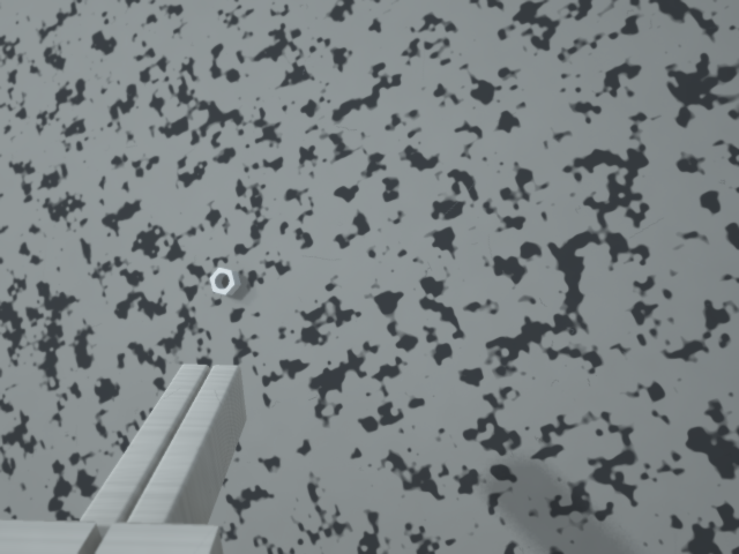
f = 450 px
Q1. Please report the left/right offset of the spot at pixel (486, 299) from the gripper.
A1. 9.8 cm right

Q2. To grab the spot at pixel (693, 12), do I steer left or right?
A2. Right

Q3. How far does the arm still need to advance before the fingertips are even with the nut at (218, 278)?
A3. 11.0 cm

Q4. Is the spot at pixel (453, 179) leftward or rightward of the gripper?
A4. Right

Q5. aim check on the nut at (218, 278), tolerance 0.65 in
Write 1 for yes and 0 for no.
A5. 0

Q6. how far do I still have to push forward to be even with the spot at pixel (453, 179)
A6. 11.2 cm

